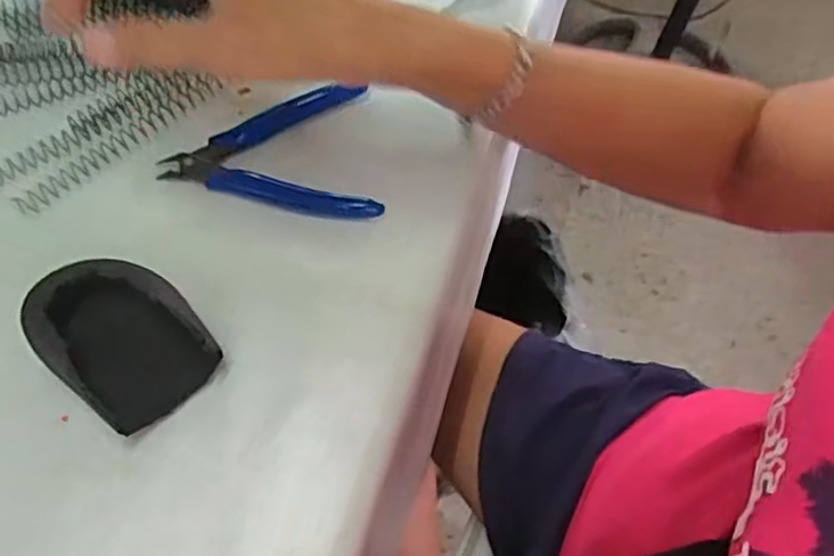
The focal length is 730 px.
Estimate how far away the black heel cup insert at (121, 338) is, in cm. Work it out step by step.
Opposite edges: (60, 267), (180, 408)
Actual span ≈ 8.7 cm
Span in the image = √((180 - 60)² + (408 - 267)²) = 185 px
Depth = focal length · actual span / span in the image = 730 · 8.7 / 185 = 34.3 cm
